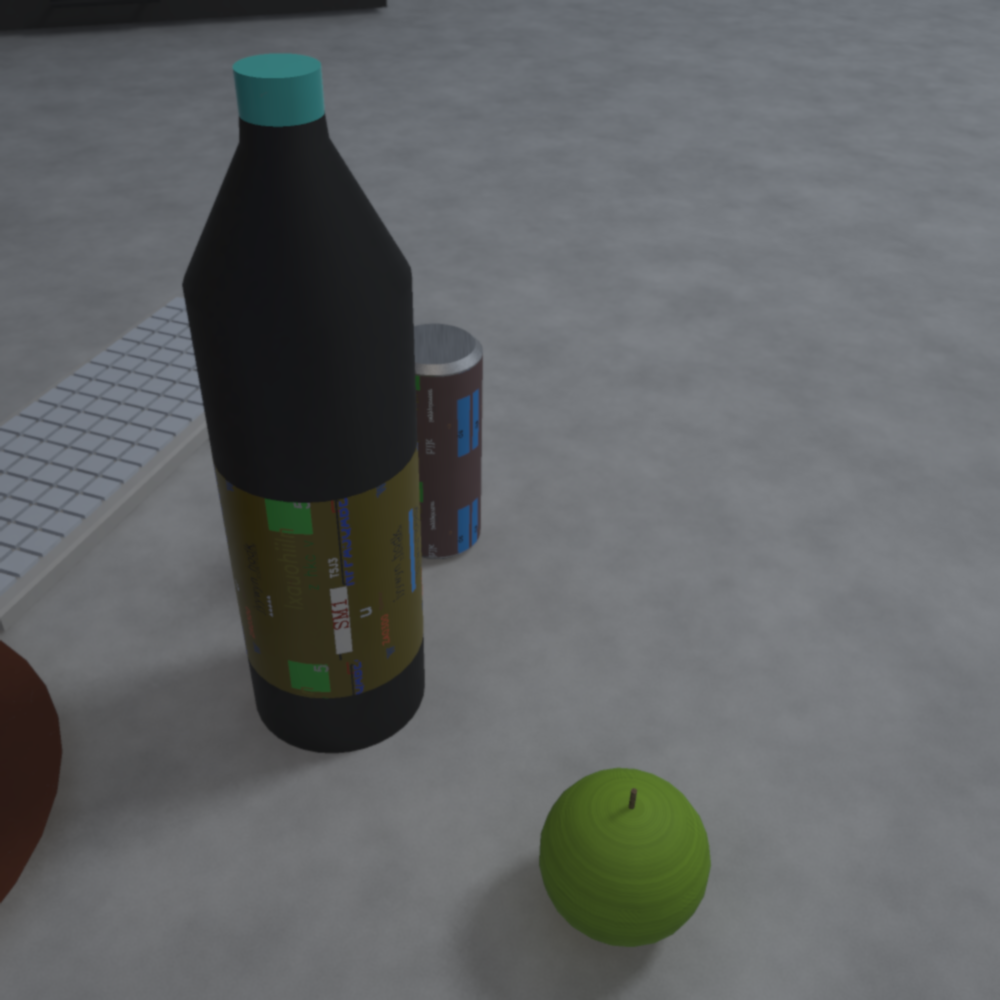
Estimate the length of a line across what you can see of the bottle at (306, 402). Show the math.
Real size ~ 8.4 cm
Edges: (206, 420), (415, 383)
Apparent size = sqrt((415 - 206)**2 + (420 - 383)**2) = 212 px
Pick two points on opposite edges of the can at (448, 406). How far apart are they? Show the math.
Real size ~ 13.8 cm
Edges: (448, 325), (448, 557)
Apparent size = 557 - 325 = 232 px
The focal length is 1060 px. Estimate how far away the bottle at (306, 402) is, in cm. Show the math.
Distance = focal length * real size / apparent size = 1060 * 8.4 / 212 = 42.0 cm
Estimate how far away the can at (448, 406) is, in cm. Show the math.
Distance = focal length * real size / apparent size = 1060 * 13.8 / 232 = 63.1 cm
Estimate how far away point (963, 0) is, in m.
1.838
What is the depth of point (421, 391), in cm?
56.0
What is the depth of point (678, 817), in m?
0.421
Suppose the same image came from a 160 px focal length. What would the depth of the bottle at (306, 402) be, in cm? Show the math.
Distance = focal length * real size / apparent size = 160 * 8.4 / 212 = 6.3 cm
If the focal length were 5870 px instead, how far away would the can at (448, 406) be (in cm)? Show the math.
Distance = focal length * real size / apparent size = 5870 * 13.8 / 232 = 349.2 cm
